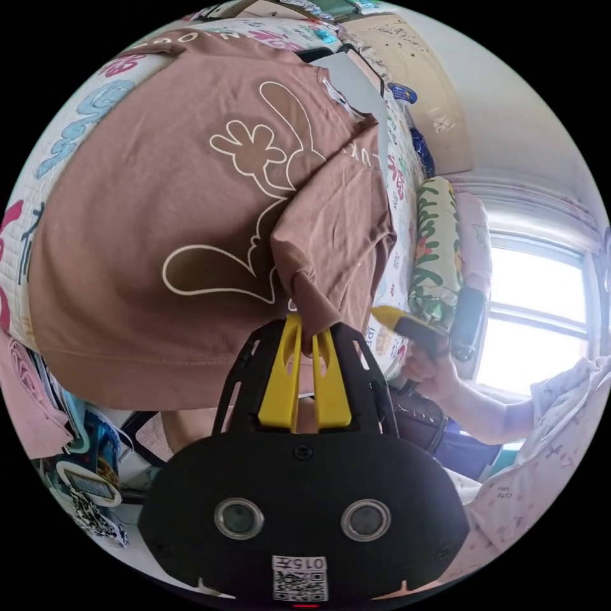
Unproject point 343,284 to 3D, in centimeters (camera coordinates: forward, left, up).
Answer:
(37.1, -7.6, 5.8)

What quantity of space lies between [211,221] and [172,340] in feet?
0.46

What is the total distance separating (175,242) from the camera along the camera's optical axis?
0.15 meters

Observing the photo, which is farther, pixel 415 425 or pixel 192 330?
pixel 415 425

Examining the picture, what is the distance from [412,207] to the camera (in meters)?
0.88

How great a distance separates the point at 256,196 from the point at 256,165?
0.160 feet

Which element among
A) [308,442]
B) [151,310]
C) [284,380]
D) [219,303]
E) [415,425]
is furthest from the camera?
[415,425]

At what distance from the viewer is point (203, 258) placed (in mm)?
174

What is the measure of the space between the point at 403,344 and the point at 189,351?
1121 mm

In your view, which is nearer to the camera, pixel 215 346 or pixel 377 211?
pixel 215 346

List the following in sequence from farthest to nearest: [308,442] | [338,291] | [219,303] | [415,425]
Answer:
1. [415,425]
2. [338,291]
3. [219,303]
4. [308,442]

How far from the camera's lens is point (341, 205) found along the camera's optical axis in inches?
13.33

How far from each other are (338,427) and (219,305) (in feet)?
0.62

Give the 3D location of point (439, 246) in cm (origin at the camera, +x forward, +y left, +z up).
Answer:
(85.8, -79.3, 39.0)

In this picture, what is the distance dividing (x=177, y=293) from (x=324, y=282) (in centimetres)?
25.2

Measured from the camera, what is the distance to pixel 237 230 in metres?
0.20

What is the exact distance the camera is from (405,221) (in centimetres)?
76.2

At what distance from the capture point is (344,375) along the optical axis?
7.9cm

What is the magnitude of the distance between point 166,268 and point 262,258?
12.1 centimetres

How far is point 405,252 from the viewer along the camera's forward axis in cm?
79.2

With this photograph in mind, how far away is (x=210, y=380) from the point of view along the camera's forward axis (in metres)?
0.20

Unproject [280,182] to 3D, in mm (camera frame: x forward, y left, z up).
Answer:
(222, 39, 191)
